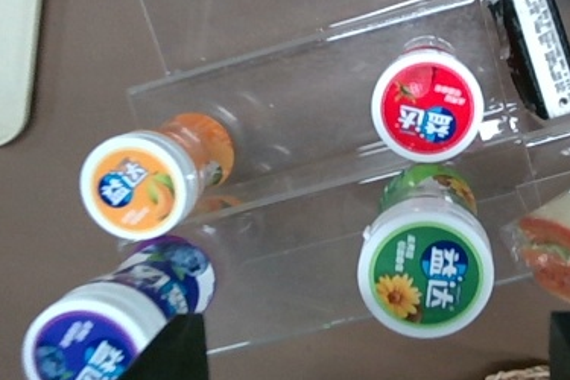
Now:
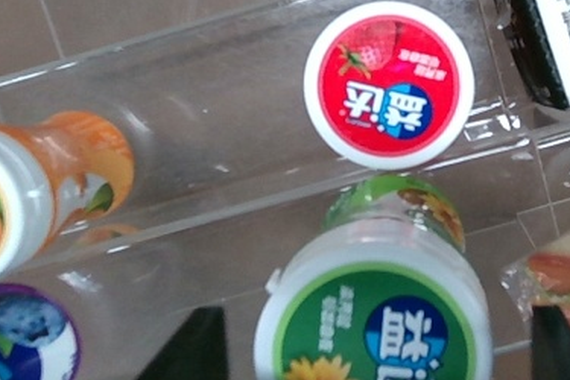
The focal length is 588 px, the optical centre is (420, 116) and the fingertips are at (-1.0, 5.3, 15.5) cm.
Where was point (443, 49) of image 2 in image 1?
[463, 84]
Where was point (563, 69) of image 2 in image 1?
[544, 92]
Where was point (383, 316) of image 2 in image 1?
[432, 252]
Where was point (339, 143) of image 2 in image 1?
[395, 146]
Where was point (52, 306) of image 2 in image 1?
[198, 250]
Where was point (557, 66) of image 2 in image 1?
[540, 90]
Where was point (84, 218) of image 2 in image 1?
[206, 190]
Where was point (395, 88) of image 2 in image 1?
[432, 110]
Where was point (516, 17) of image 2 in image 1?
[513, 54]
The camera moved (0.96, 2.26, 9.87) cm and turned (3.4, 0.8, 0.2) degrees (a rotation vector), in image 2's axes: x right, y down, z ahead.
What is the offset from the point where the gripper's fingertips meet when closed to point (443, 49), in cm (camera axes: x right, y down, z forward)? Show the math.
Match in image 1: (463, 84)
Lens distortion: small
With the camera's turn undone = (463, 84) rotated by (-3.4, -0.8, -0.2) degrees = (455, 119)
Disparity in y = 119 - 49 = 70 px
Pixels from centre = 119 - 116 = 3 px
Depth = (focal length · move down - pixels from centre · move ahead) / disparity = (588 · 2.26 - 3 · 9.87) / 70 = (1328.88 - 29.61) / 70 = 1299.27 / 70 = 18.6 cm
Right of the camera = (x - centre x) · depth / focal length = (443 - 420) · 18.6 / 588 = 0.7 cm
Down from the camera = (y - centre y) · depth / focal length = (49 - 116) · 18.6 / 588 = -2.1 cm
From the fingertips = (right, down, depth) - fingertips = (0.7, -2.1, 18.6) - (-1.0, 5.3, 15.5) = (1.7, -7.4, 3.1) cm
Would closing now pinch that exact spot? no
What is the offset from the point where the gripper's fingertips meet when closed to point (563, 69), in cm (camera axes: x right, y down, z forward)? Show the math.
Match in image 1: (544, 92)
Lens distortion: small
With the camera's turn undone = (544, 92) rotated by (-3.4, -0.8, -0.2) degrees = (535, 127)
Disparity in y = 127 - 69 = 58 px
Pixels from centre = 127 - 116 = 11 px
Depth = (focal length · move down - pixels from centre · move ahead) / disparity = (588 · 2.26 - 11 · 9.87) / 58 = (1328.88 - 108.57) / 58 = 1220.31 / 58 = 21.0 cm
Right of the camera = (x - centre x) · depth / focal length = (563 - 420) · 21.0 / 588 = 5.1 cm
Down from the camera = (y - centre y) · depth / focal length = (69 - 116) · 21.0 / 588 = -1.7 cm
From the fingertips = (right, down, depth) - fingertips = (5.1, -1.7, 21.0) - (-1.0, 5.3, 15.5) = (6.1, -7.0, 5.5) cm
Would closing now pinch that exact spot? no
